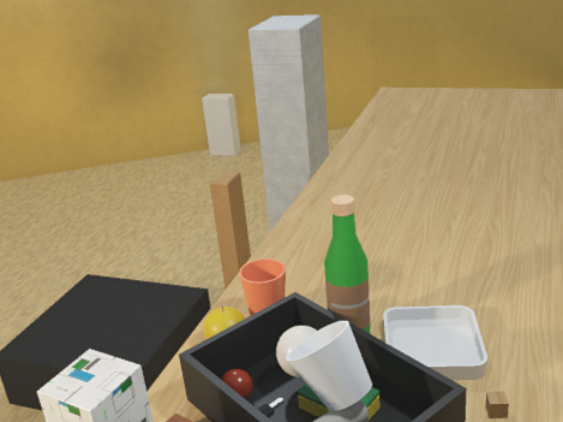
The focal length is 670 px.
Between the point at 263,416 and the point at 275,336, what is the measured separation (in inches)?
8.56

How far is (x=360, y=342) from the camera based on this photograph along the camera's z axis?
871mm

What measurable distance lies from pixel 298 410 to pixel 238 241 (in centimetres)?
134.3

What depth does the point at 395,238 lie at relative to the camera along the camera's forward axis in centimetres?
124.7

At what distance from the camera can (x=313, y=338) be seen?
2.662ft

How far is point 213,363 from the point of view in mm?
894

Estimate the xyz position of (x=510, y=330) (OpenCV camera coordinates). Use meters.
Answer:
(0.334, 0.173, 0.967)

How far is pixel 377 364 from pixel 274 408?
0.474ft

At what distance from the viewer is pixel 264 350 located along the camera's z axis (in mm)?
952

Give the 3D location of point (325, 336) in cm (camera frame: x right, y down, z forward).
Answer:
(5.4, 15.2, 81.0)

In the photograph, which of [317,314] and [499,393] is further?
[317,314]

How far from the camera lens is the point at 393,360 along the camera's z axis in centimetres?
83.0

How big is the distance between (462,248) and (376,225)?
18.2 centimetres

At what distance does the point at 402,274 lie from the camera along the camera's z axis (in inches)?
44.50

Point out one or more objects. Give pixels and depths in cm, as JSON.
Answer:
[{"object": "cube", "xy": [497, 404], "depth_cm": 80.4}, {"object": "cup", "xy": [331, 366], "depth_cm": 73.7}, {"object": "bottle", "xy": [347, 267], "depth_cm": 88.8}]

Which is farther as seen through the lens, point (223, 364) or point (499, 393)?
point (223, 364)

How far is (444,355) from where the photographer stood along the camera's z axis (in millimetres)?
925
